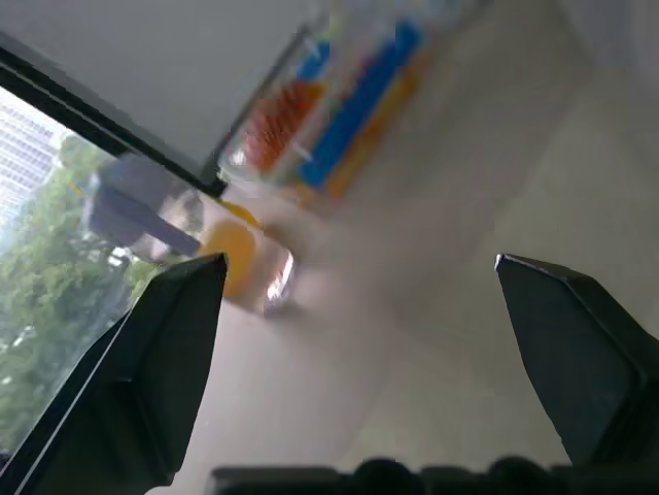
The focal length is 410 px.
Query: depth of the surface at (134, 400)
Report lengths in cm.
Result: Around 6.0 centimetres.
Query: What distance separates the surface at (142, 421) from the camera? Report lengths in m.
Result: It's roughly 0.063 metres from the lens.
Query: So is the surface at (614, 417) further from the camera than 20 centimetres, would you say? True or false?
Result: false
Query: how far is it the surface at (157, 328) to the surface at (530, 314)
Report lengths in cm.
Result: About 7.6 centimetres.
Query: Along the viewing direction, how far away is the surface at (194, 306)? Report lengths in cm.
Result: 8.0 centimetres from the camera.
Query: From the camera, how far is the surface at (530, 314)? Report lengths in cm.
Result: About 8.9 centimetres from the camera.
